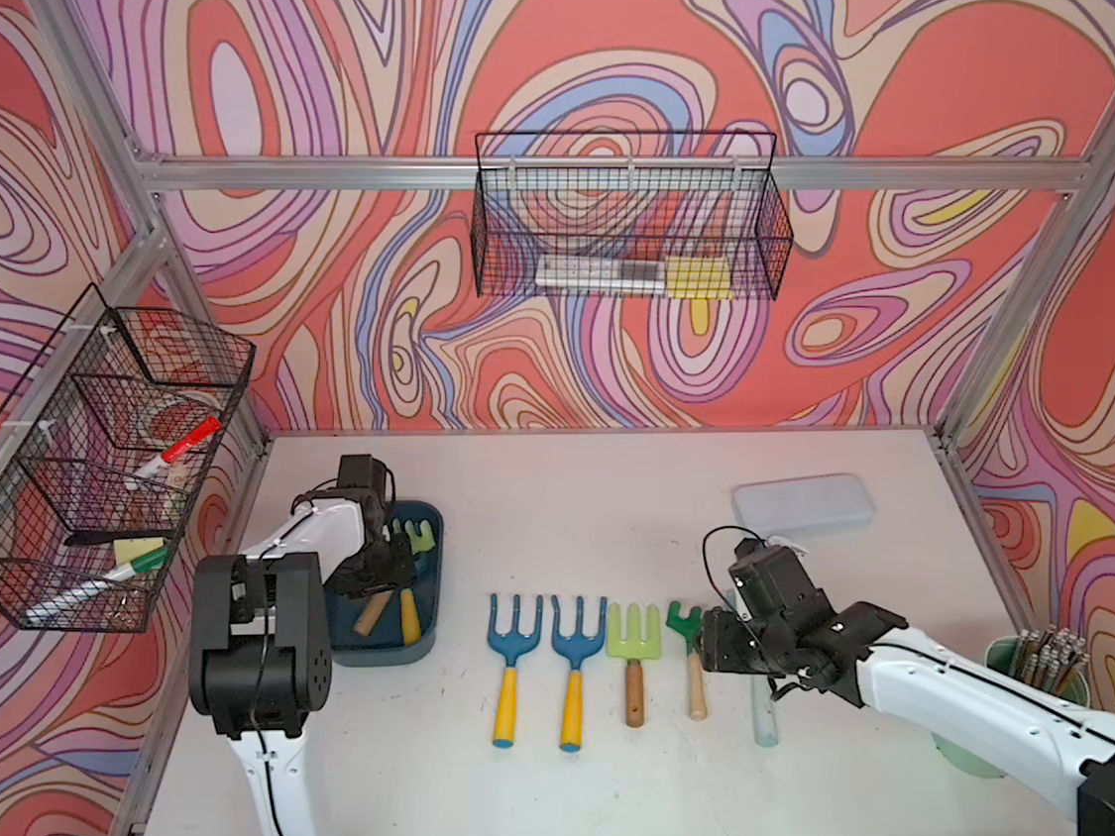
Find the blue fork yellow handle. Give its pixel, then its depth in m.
(576, 646), 0.977 m
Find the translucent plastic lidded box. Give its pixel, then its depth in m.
(796, 503), 1.106 m
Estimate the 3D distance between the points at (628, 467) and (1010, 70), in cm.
73.5
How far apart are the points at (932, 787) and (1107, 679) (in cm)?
27.4
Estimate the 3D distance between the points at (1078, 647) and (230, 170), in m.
1.132
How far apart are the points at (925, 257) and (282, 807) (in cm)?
104.3
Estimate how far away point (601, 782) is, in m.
0.868
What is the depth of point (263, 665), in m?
0.555
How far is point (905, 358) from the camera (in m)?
1.165
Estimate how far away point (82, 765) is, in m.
0.830
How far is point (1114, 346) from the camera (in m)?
0.874
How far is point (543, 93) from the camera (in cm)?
87.0
